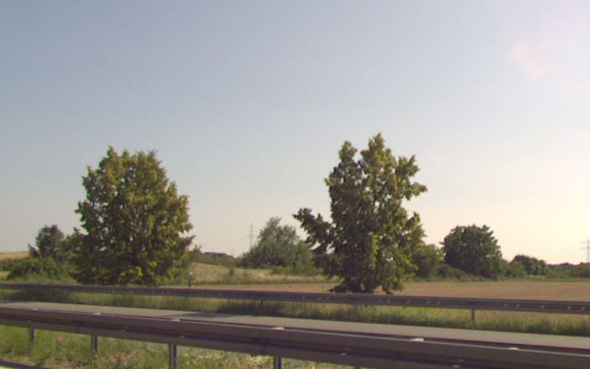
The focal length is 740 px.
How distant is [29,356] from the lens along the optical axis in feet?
38.4

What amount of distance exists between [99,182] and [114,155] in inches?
81.0

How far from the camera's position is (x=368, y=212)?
2756 cm

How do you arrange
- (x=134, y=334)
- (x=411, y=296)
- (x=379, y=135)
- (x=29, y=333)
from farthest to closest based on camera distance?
(x=379, y=135)
(x=411, y=296)
(x=29, y=333)
(x=134, y=334)

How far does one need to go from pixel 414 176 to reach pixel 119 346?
16.8 m

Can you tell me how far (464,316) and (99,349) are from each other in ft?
34.9

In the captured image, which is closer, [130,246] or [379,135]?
[379,135]

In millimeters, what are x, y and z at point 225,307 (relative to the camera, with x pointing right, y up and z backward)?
(-2375, -4105, -25131)

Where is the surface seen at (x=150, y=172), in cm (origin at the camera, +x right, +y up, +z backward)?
(-708, 55, -3683)

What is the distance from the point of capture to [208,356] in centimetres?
1204

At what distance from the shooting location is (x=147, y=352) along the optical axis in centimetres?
1079

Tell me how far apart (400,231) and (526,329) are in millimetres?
9378

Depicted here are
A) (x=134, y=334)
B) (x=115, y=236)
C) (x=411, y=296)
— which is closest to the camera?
(x=134, y=334)

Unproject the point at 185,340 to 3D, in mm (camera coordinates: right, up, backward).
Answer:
(-1339, -1865, -8976)

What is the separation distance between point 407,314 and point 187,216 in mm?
19058

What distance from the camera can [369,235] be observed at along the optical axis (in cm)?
2444

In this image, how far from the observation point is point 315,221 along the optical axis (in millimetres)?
25521

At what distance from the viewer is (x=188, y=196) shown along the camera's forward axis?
37.4 m

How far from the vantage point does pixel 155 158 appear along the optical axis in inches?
1441

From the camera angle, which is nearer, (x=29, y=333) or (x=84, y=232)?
(x=29, y=333)

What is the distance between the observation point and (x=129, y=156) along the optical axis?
124ft

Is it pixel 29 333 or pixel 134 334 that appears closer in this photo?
pixel 134 334

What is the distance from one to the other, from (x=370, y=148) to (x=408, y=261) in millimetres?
4308
